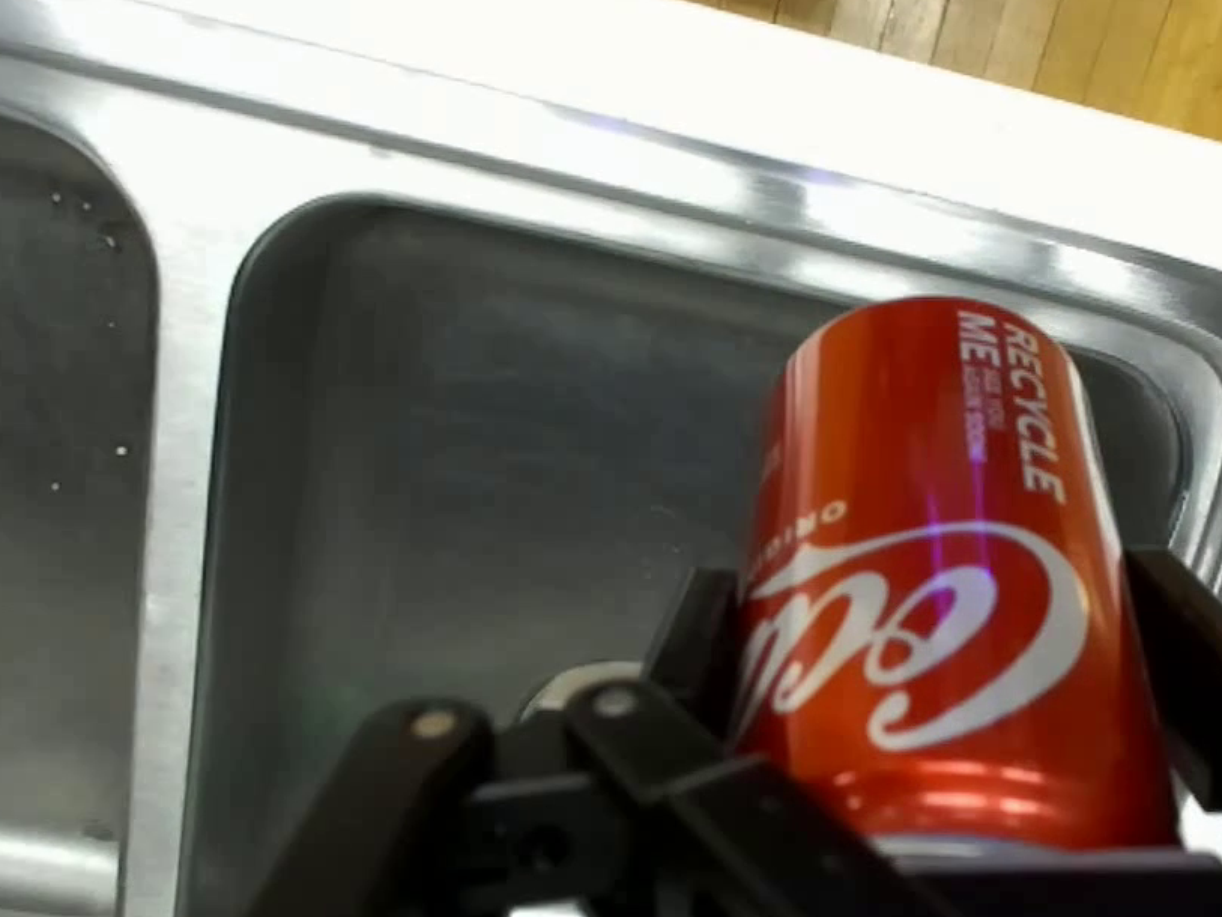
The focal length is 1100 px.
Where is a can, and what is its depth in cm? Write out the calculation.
Pixel: (922, 520)
Opposite edges: (746, 573), (1123, 573)
Span in the image = 1123 − 746 = 377 px
True span ≈ 5.1 cm
Depth = focal length × true span / span in the image = 1100 × 5.1 / 377 = 14.9 cm
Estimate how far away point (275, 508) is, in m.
0.464
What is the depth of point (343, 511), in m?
0.523
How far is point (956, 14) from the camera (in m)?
1.152
